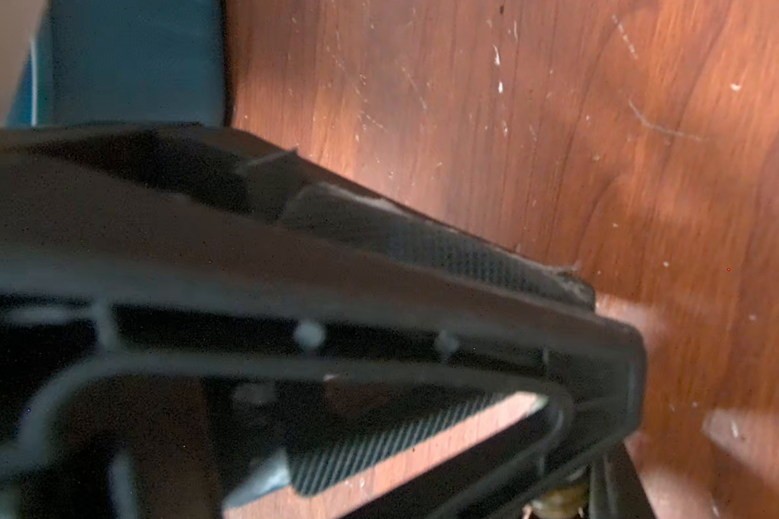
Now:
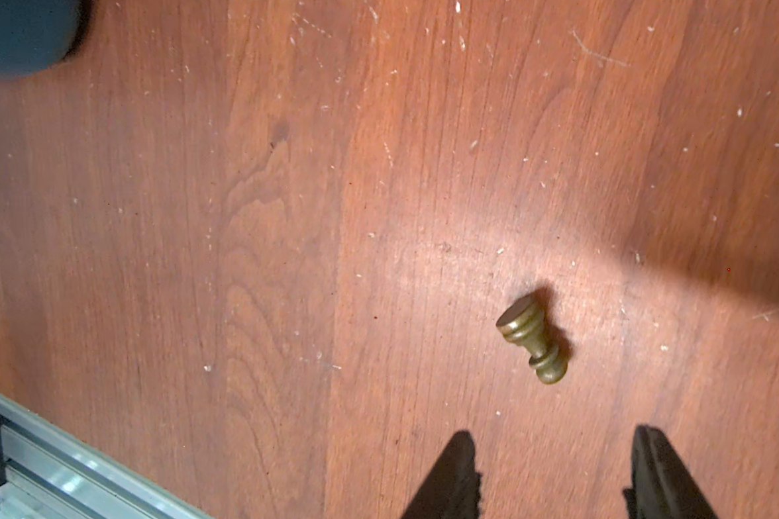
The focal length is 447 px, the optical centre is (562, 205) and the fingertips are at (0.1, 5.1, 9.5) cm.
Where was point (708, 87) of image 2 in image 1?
out of view
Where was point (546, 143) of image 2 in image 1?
[600, 248]
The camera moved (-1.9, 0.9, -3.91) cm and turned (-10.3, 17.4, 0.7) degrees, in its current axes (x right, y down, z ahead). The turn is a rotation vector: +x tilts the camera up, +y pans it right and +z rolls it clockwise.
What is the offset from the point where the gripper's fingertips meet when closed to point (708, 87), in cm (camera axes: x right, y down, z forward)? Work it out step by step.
In image 1: out of view, so can't triangulate
Depth ≈ 12.9 cm
Right of the camera ≈ 4.2 cm
Down from the camera ≈ -3.2 cm
From the fingertips = (right, down, depth) - fingertips = (4.2, -3.2, 12.9) - (0.1, 5.1, 9.5) = (4.1, -8.3, 3.4) cm
Would closing now pinch that exact spot? no
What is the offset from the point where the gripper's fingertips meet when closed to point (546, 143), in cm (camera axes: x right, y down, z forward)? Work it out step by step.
In image 1: (600, 248)
Lens distortion: small
Without the rotation = (600, 248) rotated by (10.3, -17.4, -0.7) degrees = (462, 167)
Disparity in x = 462 - 546 = -84 px
Pixels from centre = 462 - 562 = -100 px
Depth = (focal length × move right - pixels from centre × move ahead) / disparity = (447 × (-1.9) - (-100) × (-3.91)) / (-84) = (-849.3 - 391) / (-84) = -1240.3 / (-84) = 14.8 cm
Right of the camera ≈ -0.5 cm
Down from the camera ≈ -1.9 cm
From the fingertips = (right, down, depth) - fingertips = (-0.5, -1.9, 14.8) - (0.1, 5.1, 9.5) = (-0.6, -7.0, 5.3) cm
Would closing now pinch that exact spot? no
